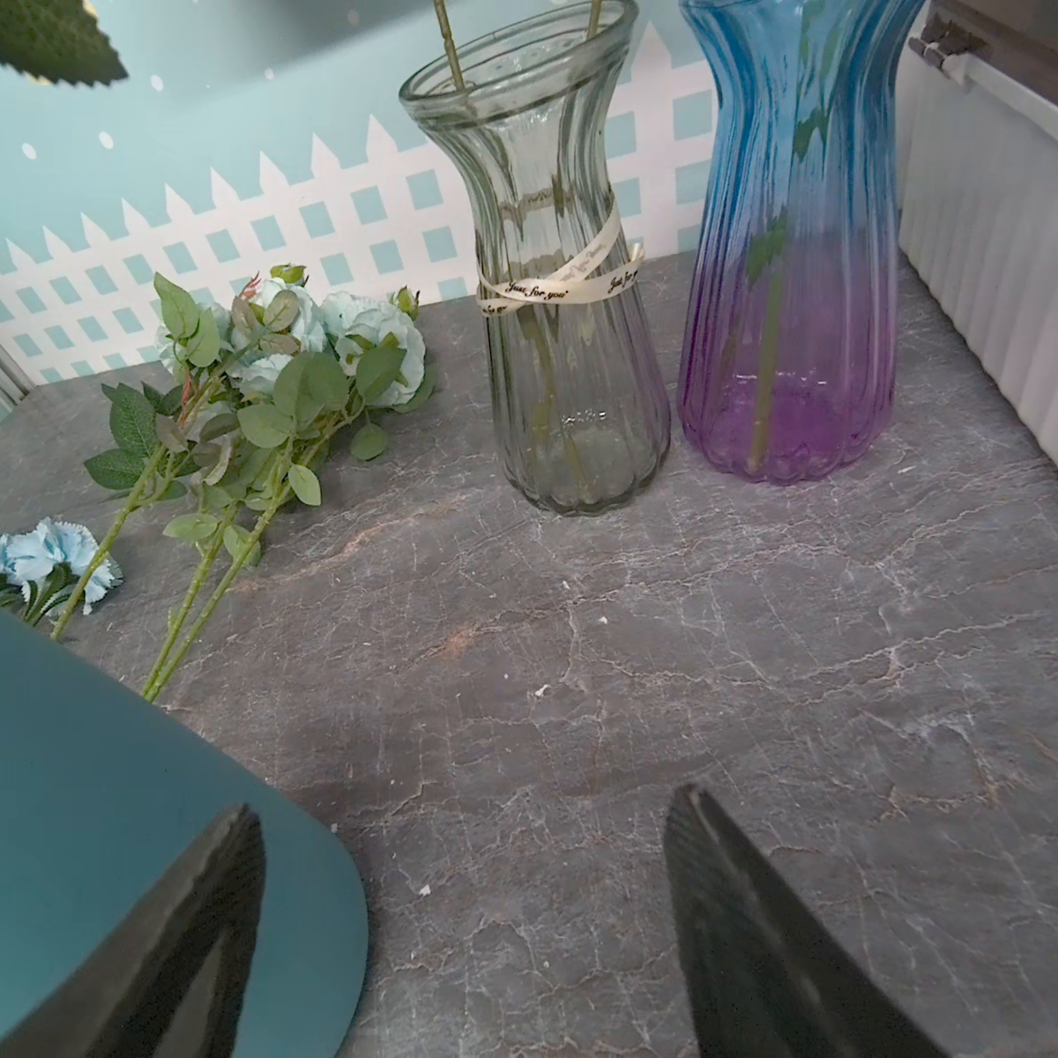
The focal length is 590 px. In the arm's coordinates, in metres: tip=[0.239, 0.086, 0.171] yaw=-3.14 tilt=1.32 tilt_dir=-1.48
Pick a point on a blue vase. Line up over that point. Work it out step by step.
Blue vase: at (787, 368)
Where the gripper would land: (600, 1048)
Error right in the picture ≈ 0.140 m
Error up in the picture ≈ 0.225 m
Picture right, in the arm's axes = (cos(yaw), sin(yaw)) = (cos(-3.14), sin(-3.14)) = (-1.000, -0.002)
Picture up, in the arm's axes = (-sin(yaw), cos(yaw)) = (0.002, -1.000)
Move = error right · picture right + error up · picture up = 0.140 · (-1.000, -0.002) + 0.225 · (0.002, -1.000) = (-0.140, -0.225) m
Goal = tip + move = (0.239, 0.086) + (-0.140, -0.225) = (0.099, -0.139) m
Distance to move = √((-0.140)² + (-0.225)²) = 0.265 m
Lined up before the move (within 0.02 m)? 0.265 ≥ 0.02, so no
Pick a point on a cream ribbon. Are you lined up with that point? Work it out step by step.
Cream ribbon: at (564, 288)
Where the gripper would land: (600, 1048)
Error right in the picture ≈ 0.042 m (measured in the arm's xy plane; from this camera angle, the point appears left of the landing spot)
Error up in the picture ≈ 0.229 m
Picture right, in the arm's axes = (cos(yaw), sin(yaw)) = (cos(-3.14), sin(-3.14)) = (-1.000, -0.002)
Picture up, in the arm's axes = (-sin(yaw), cos(yaw)) = (0.002, -1.000)
Move = error right · picture right + error up · picture up = 0.042 · (-1.000, -0.002) + 0.229 · (0.002, -1.000) = (-0.042, -0.229) m
Goal = tip + move = (0.239, 0.086) + (-0.042, -0.229) = (0.197, -0.143) m
Distance to move = √((-0.042)² + (-0.229)²) = 0.233 m
Lined up (within 0.02 m)? 0.233 ≥ 0.02, so no
